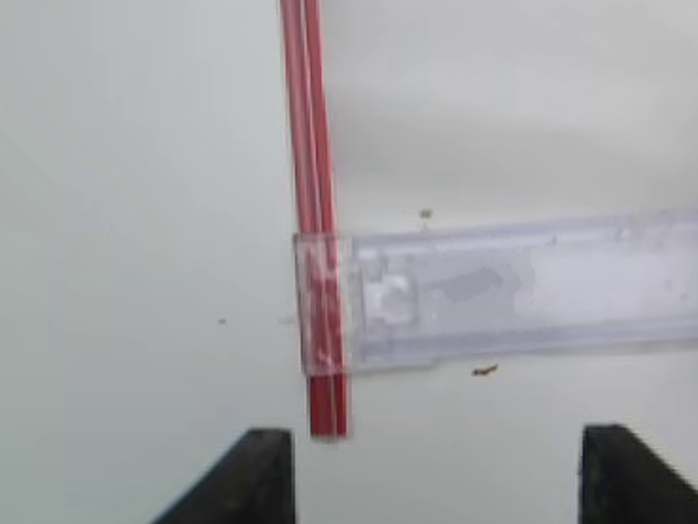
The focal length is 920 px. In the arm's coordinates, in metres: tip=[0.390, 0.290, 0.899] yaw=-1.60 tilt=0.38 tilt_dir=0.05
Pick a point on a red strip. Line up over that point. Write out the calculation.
Red strip: at (322, 394)
Spot straight below the gripper: (446, 381)
Error right in the image ≈ -0.035 m
Error up in the image ≈ -0.004 m
Image right, in the arm's axes = (cos(yaw), sin(yaw)) = (cos(-1.60), sin(-1.60)) = (-0.029, -1.000)
Image up, in the arm's axes = (-sin(yaw), cos(yaw)) = (1.000, -0.029)
Move = error right × image right + error up × image up = -0.035 × (-0.029, -1.000) + (-0.004) × (1.000, -0.029) = (-0.003, 0.035) m
Target = tip + move = (0.390, 0.290) + (-0.003, 0.035) = (0.387, 0.325) m
Length of the move = √((-0.003)² + 0.035²) = 0.035 m
Lined up already (within 0.02 m)? 0.035 ≥ 0.02, so no
